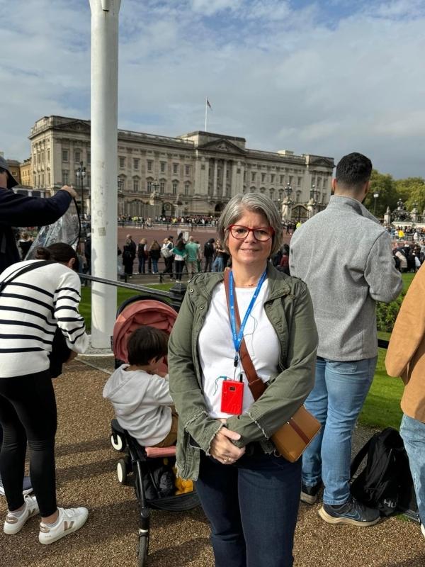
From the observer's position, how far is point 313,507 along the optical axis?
2.88 meters

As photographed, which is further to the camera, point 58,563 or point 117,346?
point 117,346

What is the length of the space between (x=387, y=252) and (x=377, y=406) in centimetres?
359

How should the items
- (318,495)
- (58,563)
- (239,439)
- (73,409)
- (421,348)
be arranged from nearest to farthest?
(239,439) < (421,348) < (58,563) < (318,495) < (73,409)

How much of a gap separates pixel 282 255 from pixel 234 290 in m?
13.8

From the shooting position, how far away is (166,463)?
2.72m

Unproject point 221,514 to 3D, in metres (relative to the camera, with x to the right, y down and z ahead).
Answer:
(0.04, 0.96, 1.81)

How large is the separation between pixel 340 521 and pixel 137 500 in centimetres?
133

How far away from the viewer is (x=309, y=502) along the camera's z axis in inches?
114

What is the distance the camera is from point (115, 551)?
2482 millimetres

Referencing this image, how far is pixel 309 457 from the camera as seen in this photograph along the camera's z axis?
2945 millimetres

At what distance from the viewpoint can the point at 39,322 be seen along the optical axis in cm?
225

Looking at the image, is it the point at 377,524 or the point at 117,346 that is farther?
the point at 117,346

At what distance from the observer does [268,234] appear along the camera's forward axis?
70.4 inches

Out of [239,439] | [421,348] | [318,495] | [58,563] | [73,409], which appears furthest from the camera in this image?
[73,409]

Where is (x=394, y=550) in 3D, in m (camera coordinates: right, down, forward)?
(1.04, 1.53, 2.49)

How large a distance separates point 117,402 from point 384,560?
1766 millimetres

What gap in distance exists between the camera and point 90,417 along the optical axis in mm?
4137

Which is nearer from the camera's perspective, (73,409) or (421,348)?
(421,348)

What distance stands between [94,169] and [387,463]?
189 inches

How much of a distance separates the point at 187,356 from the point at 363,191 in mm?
1532

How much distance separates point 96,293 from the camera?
19.4ft

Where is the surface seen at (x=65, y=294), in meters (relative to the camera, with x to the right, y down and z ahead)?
(-0.75, 0.06, 2.23)
